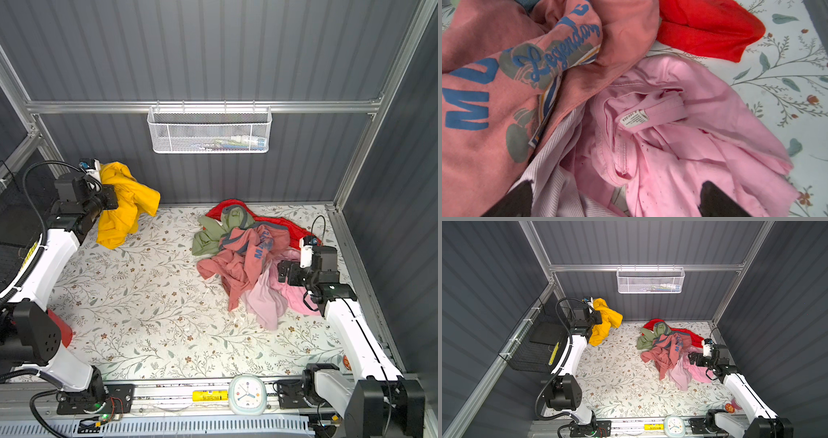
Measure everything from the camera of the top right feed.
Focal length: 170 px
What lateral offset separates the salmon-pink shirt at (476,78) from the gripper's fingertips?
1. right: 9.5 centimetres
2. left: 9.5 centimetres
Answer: 2
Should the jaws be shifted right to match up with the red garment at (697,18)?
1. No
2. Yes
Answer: 2
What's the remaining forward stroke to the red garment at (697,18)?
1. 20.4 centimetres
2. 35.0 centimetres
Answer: 1
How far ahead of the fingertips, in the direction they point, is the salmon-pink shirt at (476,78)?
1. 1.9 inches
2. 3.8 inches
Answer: 1
